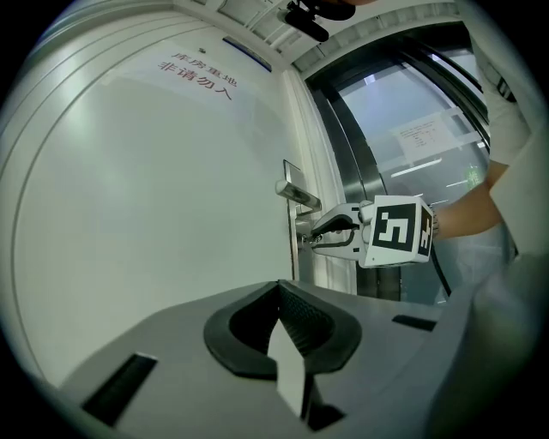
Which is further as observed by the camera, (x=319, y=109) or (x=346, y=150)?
(x=319, y=109)

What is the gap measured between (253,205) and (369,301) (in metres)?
0.19

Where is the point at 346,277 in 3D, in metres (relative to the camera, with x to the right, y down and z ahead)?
(0.199, 0.165, 0.317)

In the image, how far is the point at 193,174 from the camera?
151mm

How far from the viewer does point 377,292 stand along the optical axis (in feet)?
1.55

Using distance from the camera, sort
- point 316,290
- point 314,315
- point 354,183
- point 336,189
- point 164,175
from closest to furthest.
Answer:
point 314,315
point 316,290
point 164,175
point 336,189
point 354,183

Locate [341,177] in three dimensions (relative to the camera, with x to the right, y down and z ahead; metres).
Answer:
(0.331, -0.202, 0.582)

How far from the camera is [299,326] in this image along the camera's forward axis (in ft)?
0.24

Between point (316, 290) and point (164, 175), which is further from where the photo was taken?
point (164, 175)

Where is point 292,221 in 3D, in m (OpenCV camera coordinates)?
(0.038, 0.006, 0.269)

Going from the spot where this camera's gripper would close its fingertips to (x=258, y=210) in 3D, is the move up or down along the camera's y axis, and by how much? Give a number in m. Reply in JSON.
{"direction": "up", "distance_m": 0.067}

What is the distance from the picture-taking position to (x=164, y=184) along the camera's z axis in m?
0.12

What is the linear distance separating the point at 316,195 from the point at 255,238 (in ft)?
0.69

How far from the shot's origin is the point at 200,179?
157 millimetres

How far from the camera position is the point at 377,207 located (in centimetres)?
13.9

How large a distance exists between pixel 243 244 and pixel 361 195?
2.062 feet

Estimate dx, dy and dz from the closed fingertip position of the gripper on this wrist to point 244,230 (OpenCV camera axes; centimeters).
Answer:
(-5.3, -3.6, 8.2)

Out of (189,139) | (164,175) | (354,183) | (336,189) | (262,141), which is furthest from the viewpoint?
(354,183)

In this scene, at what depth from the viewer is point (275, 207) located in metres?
0.25

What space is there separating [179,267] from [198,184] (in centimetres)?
10.5

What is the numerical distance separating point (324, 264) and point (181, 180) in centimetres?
32.1

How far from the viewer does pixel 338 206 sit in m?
0.22

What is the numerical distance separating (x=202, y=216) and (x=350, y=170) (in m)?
0.70

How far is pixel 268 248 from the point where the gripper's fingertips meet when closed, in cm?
10.9

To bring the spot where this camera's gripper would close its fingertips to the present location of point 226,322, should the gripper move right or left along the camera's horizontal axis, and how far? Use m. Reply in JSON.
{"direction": "left", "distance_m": 0.032}

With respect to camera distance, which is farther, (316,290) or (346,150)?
(346,150)

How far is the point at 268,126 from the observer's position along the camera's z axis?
0.961 feet
